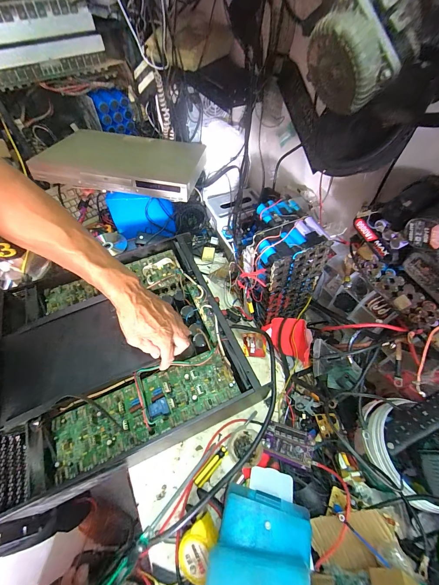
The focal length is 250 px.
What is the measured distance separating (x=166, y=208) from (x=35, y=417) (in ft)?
1.873

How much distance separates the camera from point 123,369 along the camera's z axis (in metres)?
0.466

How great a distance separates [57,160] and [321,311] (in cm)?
76.2

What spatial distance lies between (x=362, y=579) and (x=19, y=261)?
1222mm

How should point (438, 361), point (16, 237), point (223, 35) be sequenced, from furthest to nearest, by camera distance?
point (223, 35) > point (438, 361) > point (16, 237)

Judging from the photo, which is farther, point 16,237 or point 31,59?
point 31,59

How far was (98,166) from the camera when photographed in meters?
0.654

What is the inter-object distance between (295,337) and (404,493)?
0.968ft

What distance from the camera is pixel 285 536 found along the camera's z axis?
0.370 m

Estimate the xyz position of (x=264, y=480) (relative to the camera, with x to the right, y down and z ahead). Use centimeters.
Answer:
(7.7, 32.0, 43.2)

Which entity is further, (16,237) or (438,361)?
(438,361)

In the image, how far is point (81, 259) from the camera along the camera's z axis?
13.86 inches

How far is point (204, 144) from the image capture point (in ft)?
2.601

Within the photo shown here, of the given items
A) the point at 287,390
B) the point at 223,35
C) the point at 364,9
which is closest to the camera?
the point at 364,9

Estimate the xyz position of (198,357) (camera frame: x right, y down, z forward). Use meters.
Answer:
(-0.041, 0.130, 0.504)

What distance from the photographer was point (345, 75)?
0.233m

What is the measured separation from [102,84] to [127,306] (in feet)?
2.644

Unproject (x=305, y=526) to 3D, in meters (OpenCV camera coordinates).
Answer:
(0.130, 0.351, 0.380)

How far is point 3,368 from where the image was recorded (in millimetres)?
458

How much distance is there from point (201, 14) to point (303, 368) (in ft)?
3.176

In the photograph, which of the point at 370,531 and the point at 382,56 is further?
the point at 370,531

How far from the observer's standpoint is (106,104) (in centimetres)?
81.9

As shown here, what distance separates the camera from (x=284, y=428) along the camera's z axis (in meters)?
0.488
